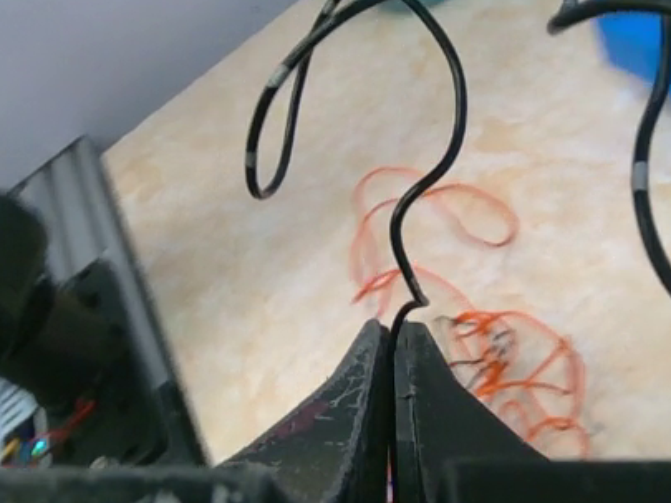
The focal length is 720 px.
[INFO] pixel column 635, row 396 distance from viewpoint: 29.5 cm
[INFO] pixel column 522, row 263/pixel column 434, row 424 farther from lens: pixel column 522, row 263
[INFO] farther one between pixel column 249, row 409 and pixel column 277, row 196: pixel column 277, row 196
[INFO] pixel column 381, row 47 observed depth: 55.9 cm
